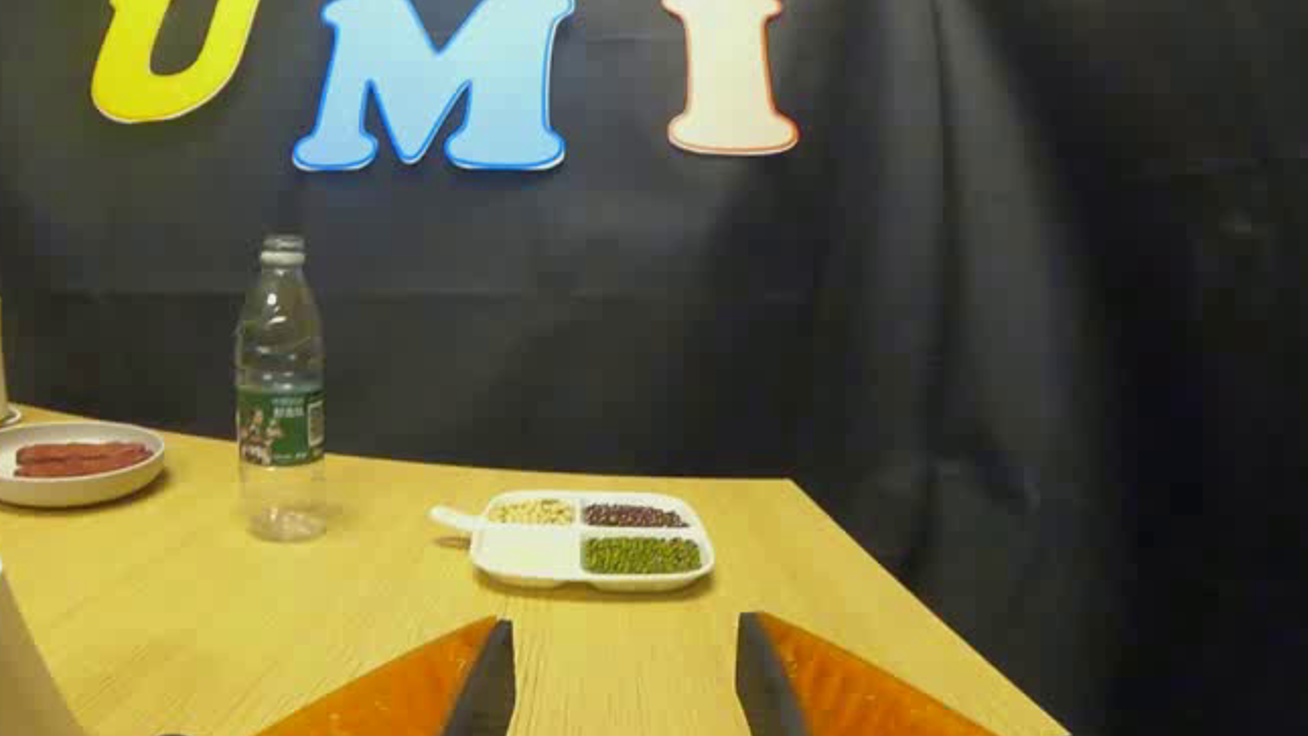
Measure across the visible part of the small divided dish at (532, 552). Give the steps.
Real size: about 15.4 cm
Edge pixels: (470, 536), (710, 542)
Size in pixels = sqrt((710 - 470)^2 + (542 - 536)^2) = 240 px
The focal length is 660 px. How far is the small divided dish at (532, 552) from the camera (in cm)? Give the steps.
Depth = focal length * real size / size in pixels = 660 * 15.4 / 240 = 42.4 cm
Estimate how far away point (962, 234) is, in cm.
67.2
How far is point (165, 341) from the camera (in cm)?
67.5
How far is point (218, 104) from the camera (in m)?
0.673
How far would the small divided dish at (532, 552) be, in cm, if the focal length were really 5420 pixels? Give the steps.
Depth = focal length * real size / size in pixels = 5420 * 15.4 / 240 = 347.8 cm
